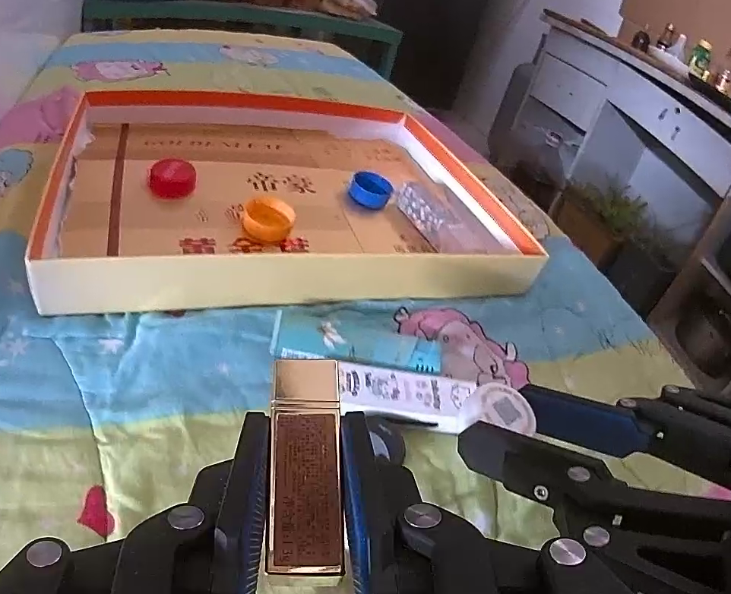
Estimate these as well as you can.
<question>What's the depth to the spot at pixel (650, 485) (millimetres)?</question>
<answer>Roughly 215 millimetres.</answer>
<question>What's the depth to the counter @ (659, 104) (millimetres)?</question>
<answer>It's 1049 millimetres away.</answer>
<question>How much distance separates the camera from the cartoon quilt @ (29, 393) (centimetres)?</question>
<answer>It's roughly 15.2 centimetres from the lens.</answer>
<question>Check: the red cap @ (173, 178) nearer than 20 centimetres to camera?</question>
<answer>Nope</answer>
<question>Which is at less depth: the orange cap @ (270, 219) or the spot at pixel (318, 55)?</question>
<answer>The orange cap @ (270, 219) sits closer.</answer>
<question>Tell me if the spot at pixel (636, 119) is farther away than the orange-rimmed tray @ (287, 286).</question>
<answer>Yep</answer>
